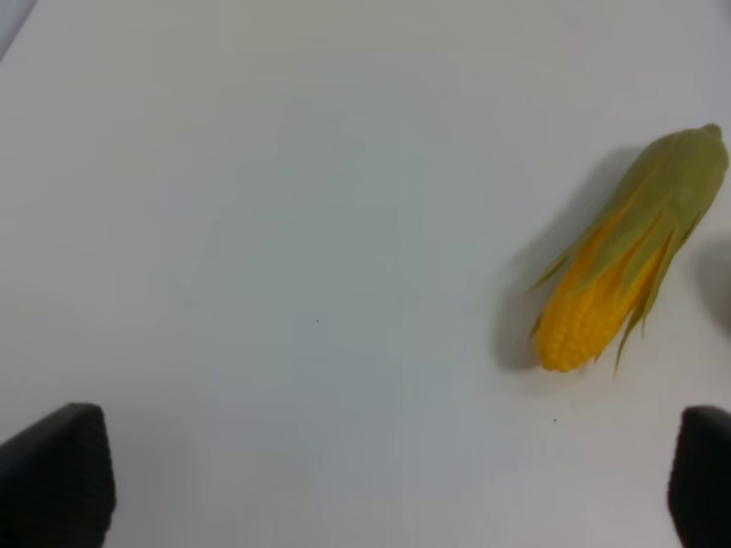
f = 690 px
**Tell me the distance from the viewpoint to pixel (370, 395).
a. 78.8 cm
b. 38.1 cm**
b

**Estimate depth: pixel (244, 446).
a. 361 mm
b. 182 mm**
a

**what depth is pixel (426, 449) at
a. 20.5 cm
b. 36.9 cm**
b

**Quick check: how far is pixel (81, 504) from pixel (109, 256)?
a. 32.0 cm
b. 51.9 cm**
a

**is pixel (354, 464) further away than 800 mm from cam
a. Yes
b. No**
b

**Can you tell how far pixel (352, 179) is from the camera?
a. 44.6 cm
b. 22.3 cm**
a

